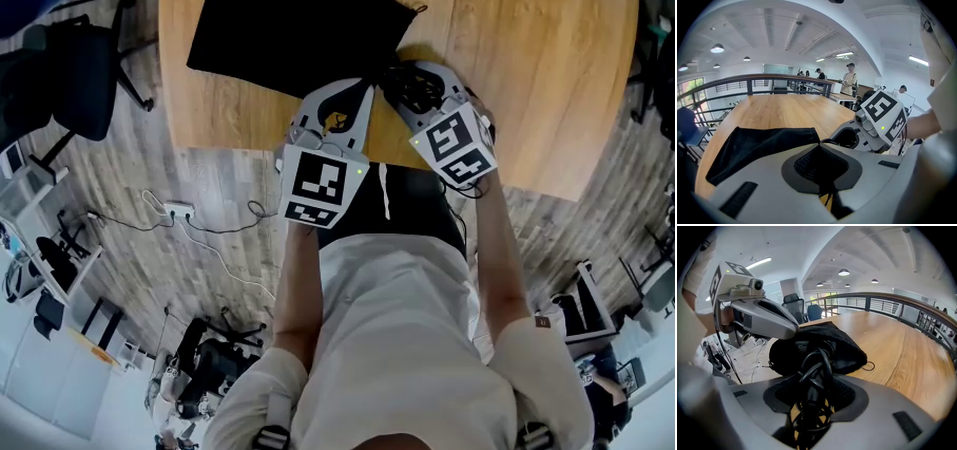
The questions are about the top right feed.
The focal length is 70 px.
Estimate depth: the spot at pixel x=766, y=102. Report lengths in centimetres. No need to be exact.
Roughly 47 centimetres.
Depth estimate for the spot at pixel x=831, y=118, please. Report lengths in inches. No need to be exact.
Roughly 16 inches.
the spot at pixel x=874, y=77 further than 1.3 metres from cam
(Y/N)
Y.
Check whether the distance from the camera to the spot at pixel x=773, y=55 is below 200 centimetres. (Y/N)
N.
